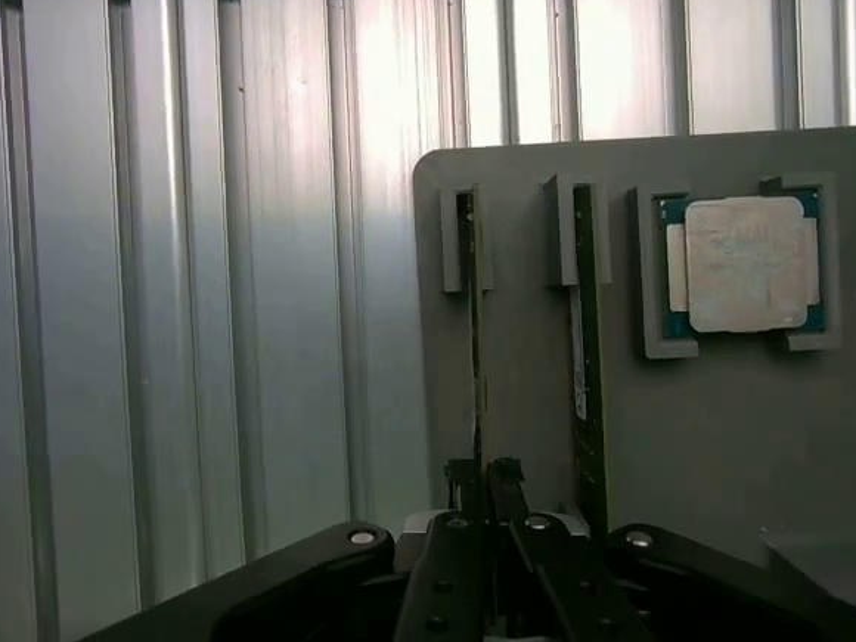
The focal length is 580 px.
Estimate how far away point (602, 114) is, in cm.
20.7
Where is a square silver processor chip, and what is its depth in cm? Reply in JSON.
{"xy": [749, 273], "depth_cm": 18.9}
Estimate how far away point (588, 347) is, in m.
0.185
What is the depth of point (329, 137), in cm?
20.9
